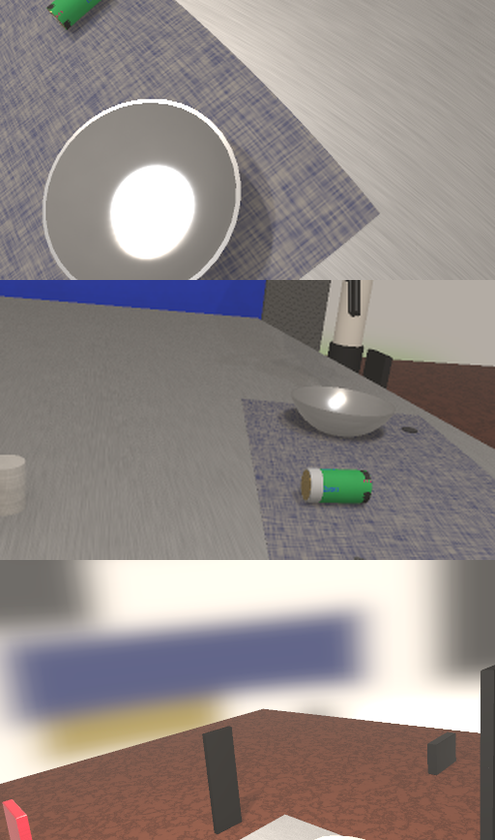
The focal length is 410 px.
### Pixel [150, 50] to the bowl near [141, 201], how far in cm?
14.5 centimeters

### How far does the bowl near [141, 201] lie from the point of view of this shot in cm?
30.1 centimeters

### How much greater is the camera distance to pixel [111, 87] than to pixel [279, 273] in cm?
7.9 centimeters

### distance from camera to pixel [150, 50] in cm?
36.4 centimeters

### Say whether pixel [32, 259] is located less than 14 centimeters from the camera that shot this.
nope

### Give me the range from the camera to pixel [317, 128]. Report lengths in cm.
31.5 centimeters

